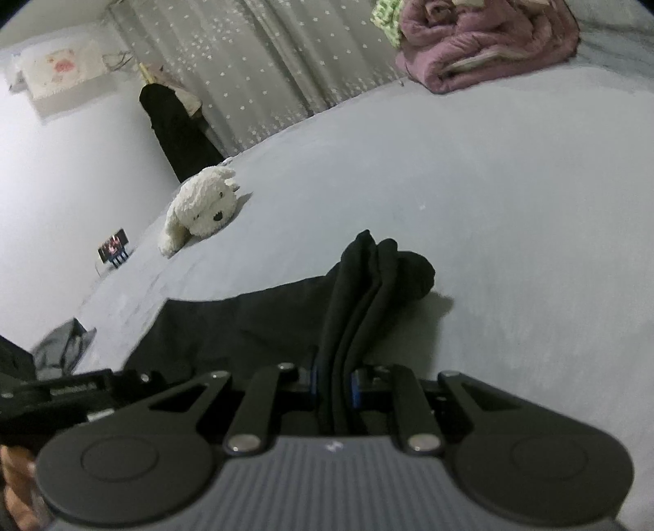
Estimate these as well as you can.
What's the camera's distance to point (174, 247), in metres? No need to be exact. 0.61 metres
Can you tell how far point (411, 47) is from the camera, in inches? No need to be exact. 26 inches
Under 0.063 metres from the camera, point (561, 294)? No
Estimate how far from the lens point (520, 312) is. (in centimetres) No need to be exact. 16 centimetres
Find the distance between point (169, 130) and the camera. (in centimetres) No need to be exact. 216 centimetres
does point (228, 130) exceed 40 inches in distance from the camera Yes
